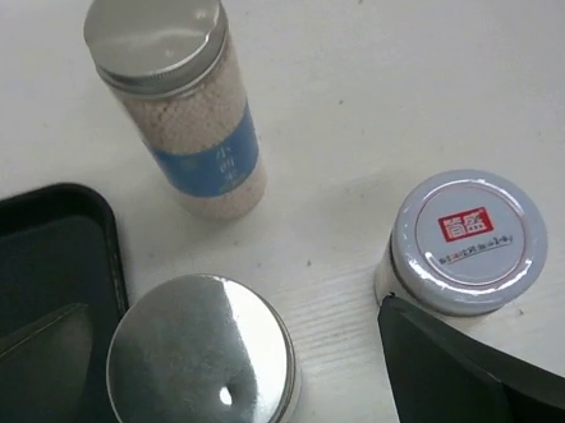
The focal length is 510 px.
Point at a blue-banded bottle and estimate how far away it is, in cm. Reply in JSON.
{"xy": [184, 96], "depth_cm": 20.9}
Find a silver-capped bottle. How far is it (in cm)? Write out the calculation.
Location: (203, 368)
Edge pixels: (109, 357), (296, 380)
Size in pixels = √((296 − 109)² + (380 − 357)²) = 188 px
True size ≈ 5.9 cm
Depth = focal length × true size ÷ size in pixels = 510 × 5.9 ÷ 188 = 16.0 cm
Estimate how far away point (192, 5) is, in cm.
19.8
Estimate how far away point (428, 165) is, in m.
0.33
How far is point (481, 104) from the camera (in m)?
0.34
